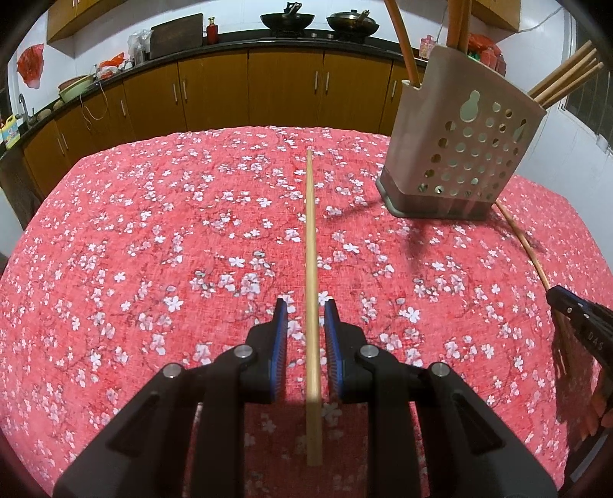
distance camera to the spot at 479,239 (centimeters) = 18.0
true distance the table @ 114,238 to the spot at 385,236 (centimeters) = 22.5
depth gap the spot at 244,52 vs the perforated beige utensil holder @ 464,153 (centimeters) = 68.4
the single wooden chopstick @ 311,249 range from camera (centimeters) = 14.7
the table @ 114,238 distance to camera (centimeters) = 15.3
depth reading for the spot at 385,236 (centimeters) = 17.2
